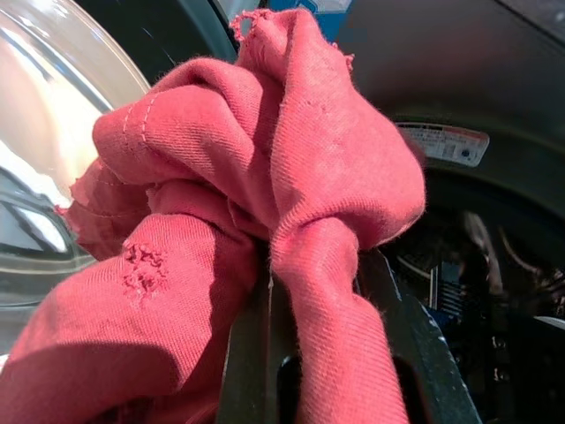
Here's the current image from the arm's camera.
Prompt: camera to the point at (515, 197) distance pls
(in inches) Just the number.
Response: 9.4

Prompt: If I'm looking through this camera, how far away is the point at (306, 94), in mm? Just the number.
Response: 83

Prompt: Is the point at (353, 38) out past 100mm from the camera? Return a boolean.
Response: True

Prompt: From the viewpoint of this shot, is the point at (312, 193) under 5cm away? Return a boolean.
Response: False

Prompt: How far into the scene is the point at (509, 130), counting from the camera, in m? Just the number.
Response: 0.217

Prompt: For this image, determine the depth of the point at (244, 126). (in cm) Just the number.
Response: 9.2

